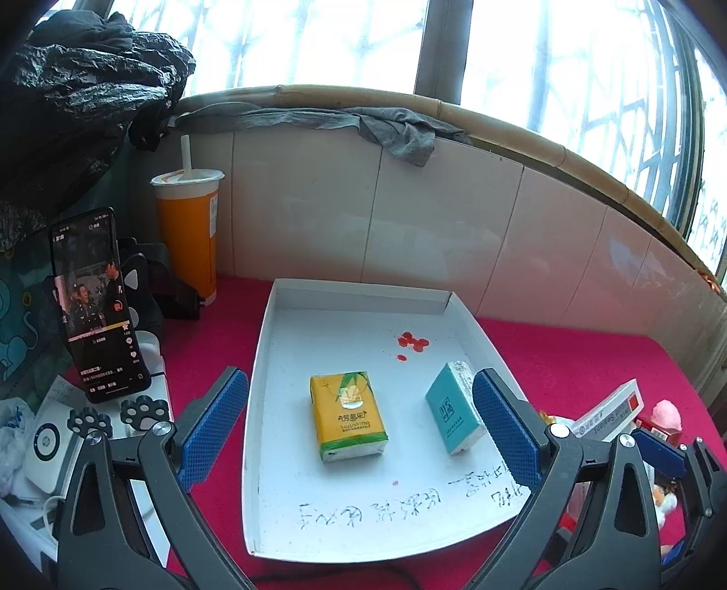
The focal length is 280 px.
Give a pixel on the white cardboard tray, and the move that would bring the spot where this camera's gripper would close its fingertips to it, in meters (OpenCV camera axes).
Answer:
[291, 522], offset (-0.049, 0.127, 0.018)

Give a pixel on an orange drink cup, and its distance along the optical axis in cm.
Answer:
(188, 236), 26.5 cm

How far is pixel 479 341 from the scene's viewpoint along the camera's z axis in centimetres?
32.0

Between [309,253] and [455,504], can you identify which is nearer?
[455,504]

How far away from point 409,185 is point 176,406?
362 millimetres

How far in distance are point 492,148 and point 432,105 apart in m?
0.106

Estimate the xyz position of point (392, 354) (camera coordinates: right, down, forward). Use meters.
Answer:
(0.038, 0.066, 0.321)

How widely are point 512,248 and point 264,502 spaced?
430 mm

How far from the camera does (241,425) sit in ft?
0.692

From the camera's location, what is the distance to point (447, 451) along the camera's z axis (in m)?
0.218

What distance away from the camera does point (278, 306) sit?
35.5 cm

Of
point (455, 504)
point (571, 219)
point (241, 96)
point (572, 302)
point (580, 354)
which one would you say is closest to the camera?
point (455, 504)

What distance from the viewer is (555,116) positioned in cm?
42.9

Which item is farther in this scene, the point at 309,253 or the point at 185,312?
the point at 309,253

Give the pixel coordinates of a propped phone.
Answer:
(96, 304)

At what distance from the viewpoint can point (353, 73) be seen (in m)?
0.419

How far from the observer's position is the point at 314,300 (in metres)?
0.363

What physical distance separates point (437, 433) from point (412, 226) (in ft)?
0.842

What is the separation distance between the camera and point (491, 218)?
349 mm

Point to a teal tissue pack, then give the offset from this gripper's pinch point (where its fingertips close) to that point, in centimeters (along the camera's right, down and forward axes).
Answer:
[455,413], offset (8.3, 6.7, 9.0)

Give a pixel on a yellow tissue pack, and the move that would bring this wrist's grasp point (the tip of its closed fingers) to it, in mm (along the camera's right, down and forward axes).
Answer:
(347, 415), offset (-10, 59, 79)

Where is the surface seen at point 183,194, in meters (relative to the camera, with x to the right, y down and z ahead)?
(-0.183, -0.107, 0.235)
